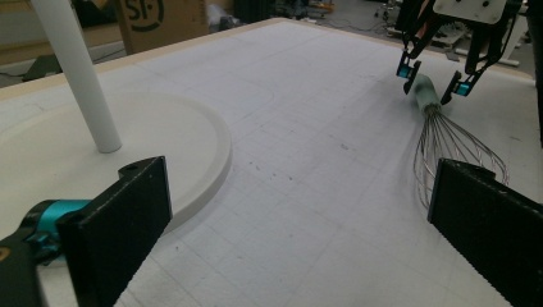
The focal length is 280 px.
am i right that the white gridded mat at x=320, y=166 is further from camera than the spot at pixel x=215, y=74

no

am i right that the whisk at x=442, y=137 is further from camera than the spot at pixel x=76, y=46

yes

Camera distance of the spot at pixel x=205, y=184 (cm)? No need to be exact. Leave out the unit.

21

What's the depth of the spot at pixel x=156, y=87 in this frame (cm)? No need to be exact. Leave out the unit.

36

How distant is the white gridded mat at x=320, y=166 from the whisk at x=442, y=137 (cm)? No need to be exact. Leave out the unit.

15

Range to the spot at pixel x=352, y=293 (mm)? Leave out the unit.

163

